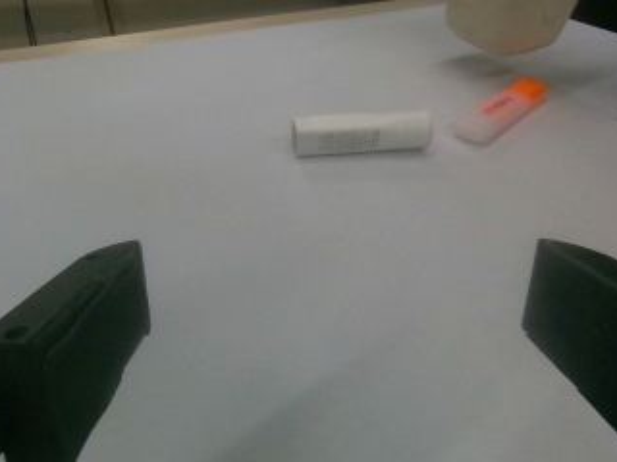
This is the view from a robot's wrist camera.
Do you think the white tube @ column 361, row 135 or the spot at pixel column 43, row 72 is closer to the camera?
A: the spot at pixel column 43, row 72 B: the white tube @ column 361, row 135
Answer:
B
Relative to the camera, is the spot at pixel column 247, row 139 farther off than the spot at pixel column 548, row 343?
A: No B: Yes
Answer:
B
Where along the depth axis is the spot at pixel column 249, row 370, counting from the camera?
A: 0.16 m B: 0.55 m C: 0.29 m D: 1.03 m
Answer:
A
Is the spot at pixel column 382, row 330 further away from the camera than the spot at pixel column 590, row 372?
A: No B: Yes
Answer:
B
